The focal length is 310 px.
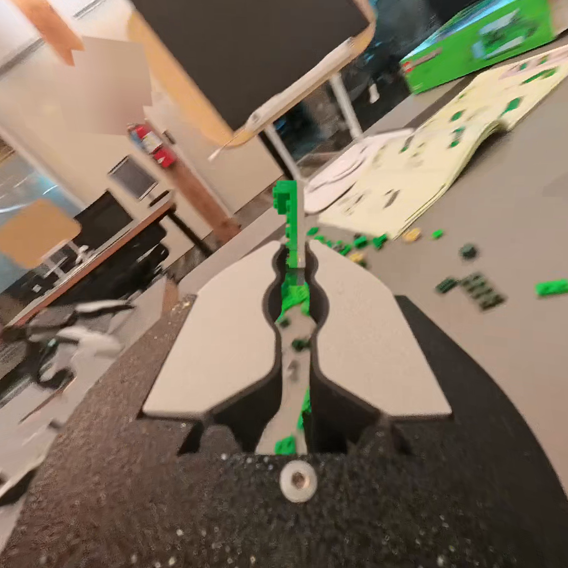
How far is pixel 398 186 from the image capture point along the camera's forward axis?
0.386 metres

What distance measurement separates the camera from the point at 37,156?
3171mm

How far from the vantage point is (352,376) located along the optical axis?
72mm

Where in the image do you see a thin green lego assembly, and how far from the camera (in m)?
[288, 216], 0.136 m

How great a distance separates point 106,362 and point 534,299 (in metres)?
0.431

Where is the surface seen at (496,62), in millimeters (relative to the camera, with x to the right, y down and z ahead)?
(364, -380, 491)

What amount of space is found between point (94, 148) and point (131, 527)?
13.305 ft

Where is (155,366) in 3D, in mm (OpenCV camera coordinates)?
(-30, 19, 76)

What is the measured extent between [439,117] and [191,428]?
56.8cm

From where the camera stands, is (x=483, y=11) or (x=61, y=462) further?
(x=483, y=11)

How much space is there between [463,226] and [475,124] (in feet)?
0.511

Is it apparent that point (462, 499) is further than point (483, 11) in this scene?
No

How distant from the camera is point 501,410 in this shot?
0.212 ft

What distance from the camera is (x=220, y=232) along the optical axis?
2612 mm

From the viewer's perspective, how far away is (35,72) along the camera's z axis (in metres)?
2.914

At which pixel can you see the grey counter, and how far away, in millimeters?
[525, 356], 167 millimeters

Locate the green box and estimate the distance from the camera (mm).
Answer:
[485,44], 483 mm

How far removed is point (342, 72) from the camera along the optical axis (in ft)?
10.616

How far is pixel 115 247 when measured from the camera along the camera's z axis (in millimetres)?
1613
